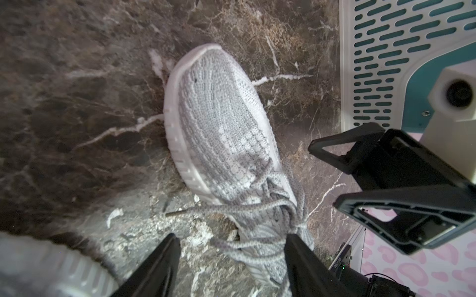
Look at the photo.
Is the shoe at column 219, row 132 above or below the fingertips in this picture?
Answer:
Above.
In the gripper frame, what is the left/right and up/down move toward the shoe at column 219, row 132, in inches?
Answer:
Left by 0.4 inches, up by 1.7 inches.
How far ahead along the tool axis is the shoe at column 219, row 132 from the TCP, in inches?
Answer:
1.9 inches.
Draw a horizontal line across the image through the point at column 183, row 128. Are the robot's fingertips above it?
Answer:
No.
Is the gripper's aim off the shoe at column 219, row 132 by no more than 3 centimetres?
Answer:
no
